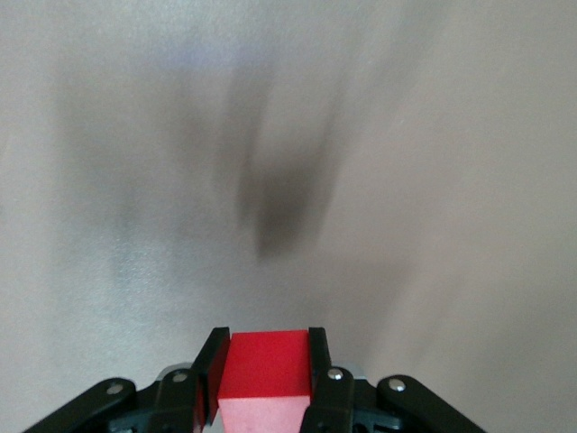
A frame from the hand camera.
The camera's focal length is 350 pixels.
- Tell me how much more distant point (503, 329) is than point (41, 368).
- approx. 0.087 m
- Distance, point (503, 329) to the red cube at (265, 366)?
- approx. 0.255 m
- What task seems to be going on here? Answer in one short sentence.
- The robot seems to be picking up or moving a red block.
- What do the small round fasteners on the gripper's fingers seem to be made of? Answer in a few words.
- Shiny metal, probably steel
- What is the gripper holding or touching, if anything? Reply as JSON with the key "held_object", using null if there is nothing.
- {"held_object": "red block"}
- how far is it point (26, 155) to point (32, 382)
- approx. 0.147 m
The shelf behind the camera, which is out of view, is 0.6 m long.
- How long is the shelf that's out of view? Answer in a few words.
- 0.6 m
